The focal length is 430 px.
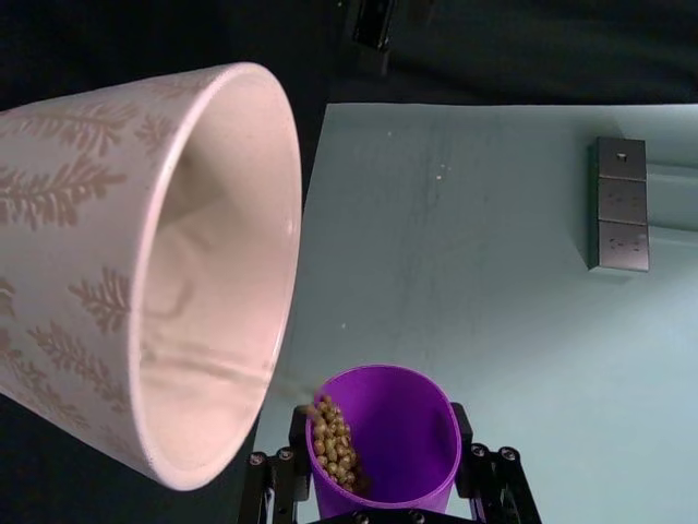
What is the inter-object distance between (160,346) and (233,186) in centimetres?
7.7

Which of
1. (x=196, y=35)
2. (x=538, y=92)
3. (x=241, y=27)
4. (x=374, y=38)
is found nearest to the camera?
(x=196, y=35)

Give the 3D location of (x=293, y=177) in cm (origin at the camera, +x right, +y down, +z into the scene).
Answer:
(-2.4, -3.8, 19.3)

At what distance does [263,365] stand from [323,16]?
0.434m

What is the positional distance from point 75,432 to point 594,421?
2.634ft

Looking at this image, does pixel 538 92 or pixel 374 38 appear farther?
pixel 538 92

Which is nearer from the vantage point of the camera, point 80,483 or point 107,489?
point 80,483

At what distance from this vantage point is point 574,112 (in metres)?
0.874

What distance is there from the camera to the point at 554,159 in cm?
84.7

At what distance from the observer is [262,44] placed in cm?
32.7

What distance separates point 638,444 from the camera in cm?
69.8

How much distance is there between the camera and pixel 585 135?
0.859m

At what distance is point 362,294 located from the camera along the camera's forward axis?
0.795 metres

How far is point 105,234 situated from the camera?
8.6 cm

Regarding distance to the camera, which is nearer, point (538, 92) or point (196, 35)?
point (196, 35)

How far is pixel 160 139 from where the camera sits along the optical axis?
0.090m

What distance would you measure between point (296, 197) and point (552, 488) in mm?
720

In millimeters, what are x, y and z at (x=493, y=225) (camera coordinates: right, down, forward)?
(277, -71, 817)

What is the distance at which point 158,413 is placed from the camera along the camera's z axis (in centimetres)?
15.2

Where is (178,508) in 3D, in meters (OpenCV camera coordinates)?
(-0.121, 0.175, 0.303)

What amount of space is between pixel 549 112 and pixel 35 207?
38.03 inches

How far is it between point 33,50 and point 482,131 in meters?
0.844

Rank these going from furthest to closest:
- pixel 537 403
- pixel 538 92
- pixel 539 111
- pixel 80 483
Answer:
pixel 539 111, pixel 538 92, pixel 537 403, pixel 80 483
